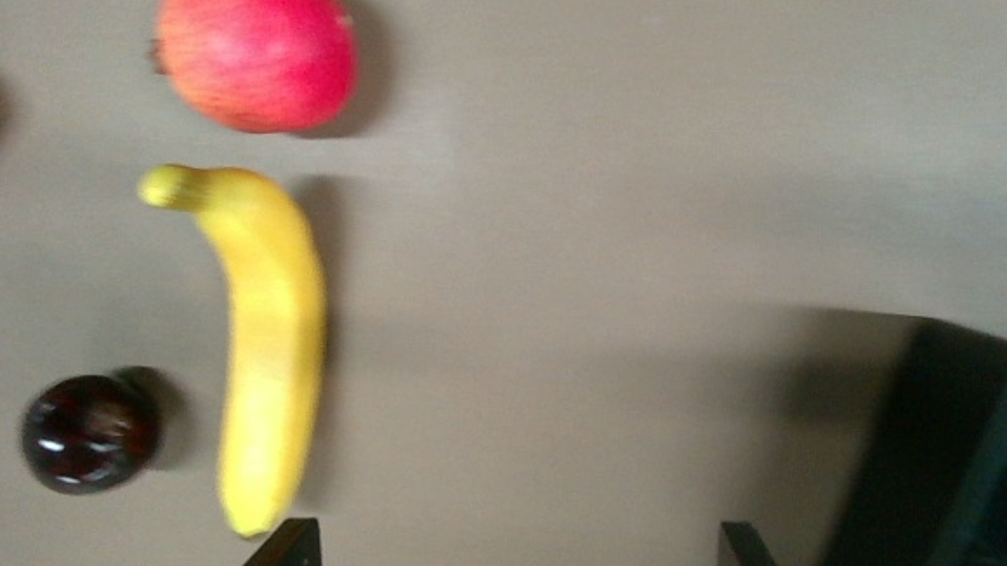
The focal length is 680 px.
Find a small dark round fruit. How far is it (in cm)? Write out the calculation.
Pixel: (87, 434)
Opposite edges: (80, 378), (102, 490)
Size in the image = sqrt((102 - 80)^2 + (490 - 378)^2) = 114 px
Actual size: about 5.7 cm
Depth = focal length * actual size / size in the image = 680 * 5.7 / 114 = 34.0 cm
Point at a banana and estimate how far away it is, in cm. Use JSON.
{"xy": [269, 349], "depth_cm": 32.5}
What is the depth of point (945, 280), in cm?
33.3
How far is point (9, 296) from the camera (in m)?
0.366
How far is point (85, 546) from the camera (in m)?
0.394
